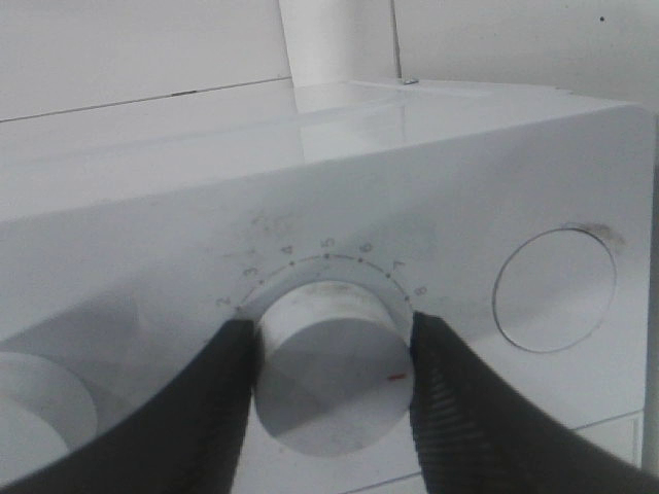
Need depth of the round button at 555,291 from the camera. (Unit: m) 0.138 metres or so.
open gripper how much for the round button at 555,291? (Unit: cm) Best guess: 3.6 centimetres.
